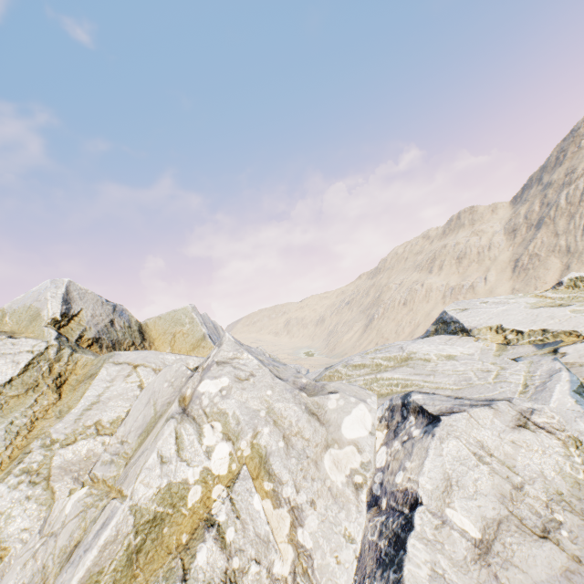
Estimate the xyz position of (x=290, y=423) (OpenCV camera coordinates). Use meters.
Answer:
(-0.03, 2.65, 5.86)

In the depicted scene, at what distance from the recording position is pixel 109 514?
4879mm

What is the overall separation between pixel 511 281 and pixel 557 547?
62304 mm

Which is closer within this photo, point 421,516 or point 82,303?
point 421,516

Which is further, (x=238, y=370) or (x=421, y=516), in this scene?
(x=238, y=370)

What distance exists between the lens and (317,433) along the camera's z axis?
5.54 metres

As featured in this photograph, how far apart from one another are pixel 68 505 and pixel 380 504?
6911mm

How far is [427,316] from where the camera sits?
63438 millimetres

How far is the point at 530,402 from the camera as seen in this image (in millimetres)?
5488

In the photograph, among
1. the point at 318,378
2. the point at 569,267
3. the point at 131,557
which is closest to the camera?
the point at 131,557

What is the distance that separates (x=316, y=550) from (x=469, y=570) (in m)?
2.06

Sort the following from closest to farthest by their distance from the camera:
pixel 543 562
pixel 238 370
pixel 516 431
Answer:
pixel 543 562 < pixel 516 431 < pixel 238 370

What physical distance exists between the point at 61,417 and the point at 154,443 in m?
6.60

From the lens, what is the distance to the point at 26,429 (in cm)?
923

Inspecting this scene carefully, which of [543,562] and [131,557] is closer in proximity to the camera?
[543,562]

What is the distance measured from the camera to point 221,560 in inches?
166

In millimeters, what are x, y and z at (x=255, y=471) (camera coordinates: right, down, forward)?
(-654, 3253, 5297)

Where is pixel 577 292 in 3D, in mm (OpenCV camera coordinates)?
(13199, 21, 13516)

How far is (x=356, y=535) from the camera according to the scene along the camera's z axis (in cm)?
417

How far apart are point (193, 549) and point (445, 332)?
15.2 m

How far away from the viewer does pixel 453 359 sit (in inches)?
478

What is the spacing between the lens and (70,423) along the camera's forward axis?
9.07m

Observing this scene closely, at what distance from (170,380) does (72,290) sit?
28.8 ft
